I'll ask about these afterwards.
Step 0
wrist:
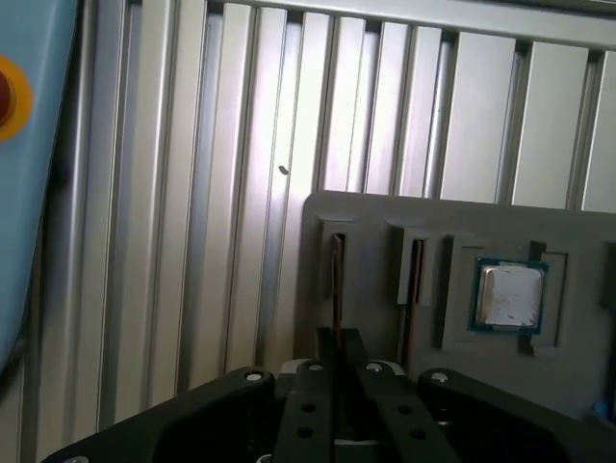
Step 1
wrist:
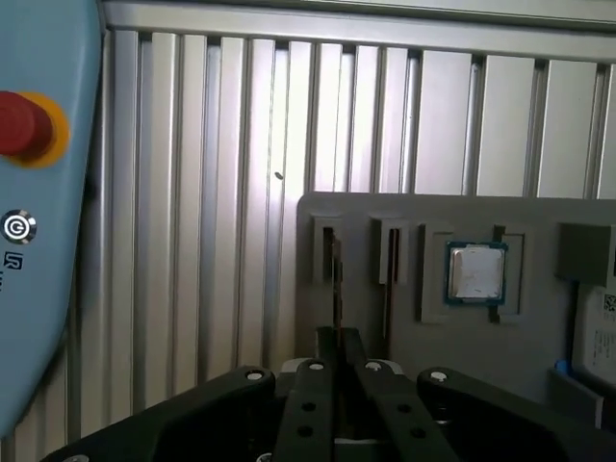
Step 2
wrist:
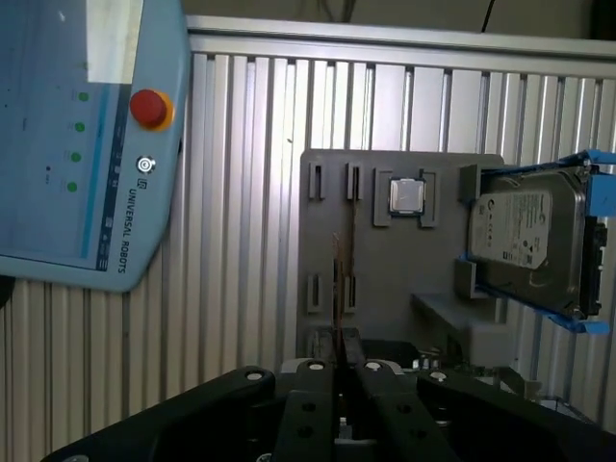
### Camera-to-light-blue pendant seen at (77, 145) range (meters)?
roughly 0.350 meters

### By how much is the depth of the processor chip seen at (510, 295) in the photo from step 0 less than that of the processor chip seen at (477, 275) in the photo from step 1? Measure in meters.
0.033 meters

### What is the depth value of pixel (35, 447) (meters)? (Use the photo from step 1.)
roughly 0.235 meters

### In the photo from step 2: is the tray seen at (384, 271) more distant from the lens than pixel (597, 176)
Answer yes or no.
yes

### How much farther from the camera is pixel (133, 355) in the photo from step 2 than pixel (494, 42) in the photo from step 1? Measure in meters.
0.165 meters

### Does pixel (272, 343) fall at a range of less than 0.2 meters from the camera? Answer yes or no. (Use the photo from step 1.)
no

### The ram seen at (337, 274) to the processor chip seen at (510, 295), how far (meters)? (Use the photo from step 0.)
roughly 0.086 meters

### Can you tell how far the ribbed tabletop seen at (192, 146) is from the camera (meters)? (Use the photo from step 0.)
roughly 0.193 meters

